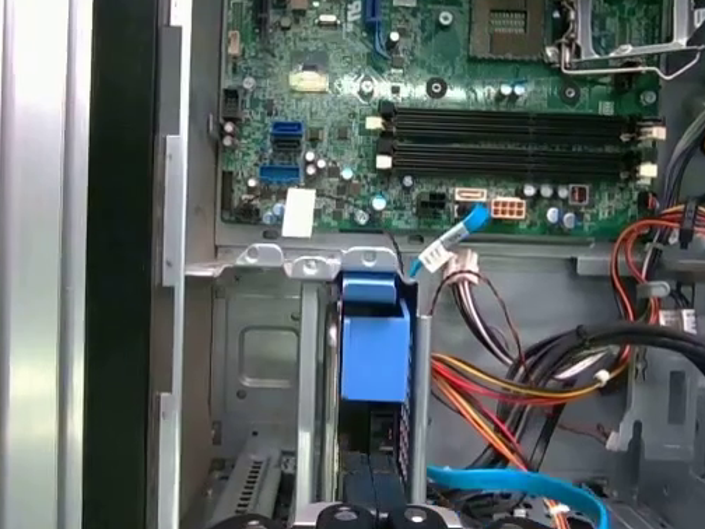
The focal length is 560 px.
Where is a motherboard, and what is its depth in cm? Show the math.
Position in the image: (399, 84)
Opposite edges: (224, 66), (659, 79)
Size in the image = sqrt((659 - 224)**2 + (79 - 66)**2) = 435 px
True size ~ 24.3 cm
Distance = focal length * true size / size in the image = 560 * 24.3 / 435 = 31.3 cm
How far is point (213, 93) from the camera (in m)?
0.30
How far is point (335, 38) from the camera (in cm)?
31.0
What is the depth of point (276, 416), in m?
0.33
